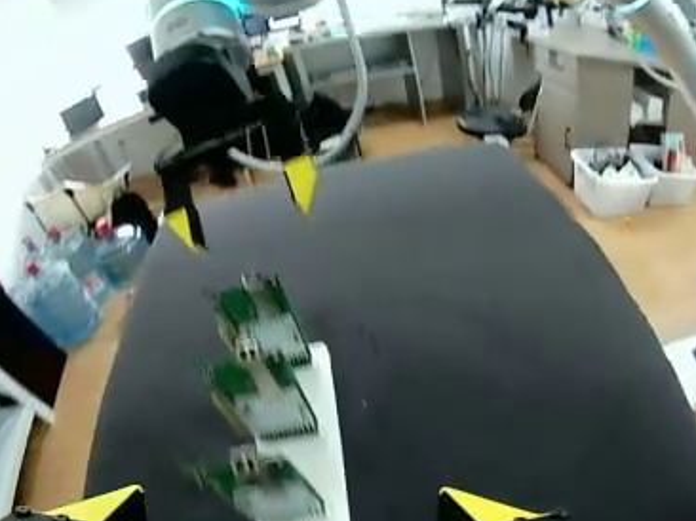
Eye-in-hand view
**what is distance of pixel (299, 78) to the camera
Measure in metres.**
About 2.30 m

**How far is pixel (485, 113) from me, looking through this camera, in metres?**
About 1.76 m

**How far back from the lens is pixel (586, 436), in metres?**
About 0.30 m

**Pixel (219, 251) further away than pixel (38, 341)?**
No

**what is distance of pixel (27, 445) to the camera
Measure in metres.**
About 1.20 m

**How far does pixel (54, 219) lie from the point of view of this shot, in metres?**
About 1.79 m

